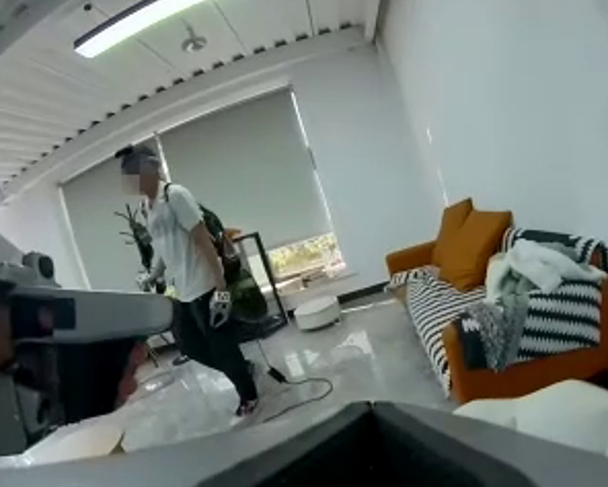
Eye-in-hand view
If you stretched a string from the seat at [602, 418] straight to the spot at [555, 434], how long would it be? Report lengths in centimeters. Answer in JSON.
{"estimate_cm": 11}
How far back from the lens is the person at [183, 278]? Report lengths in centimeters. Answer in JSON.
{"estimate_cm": 171}
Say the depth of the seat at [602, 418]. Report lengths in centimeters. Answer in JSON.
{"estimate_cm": 37}
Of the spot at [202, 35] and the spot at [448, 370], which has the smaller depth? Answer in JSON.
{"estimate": "spot at [448, 370]"}
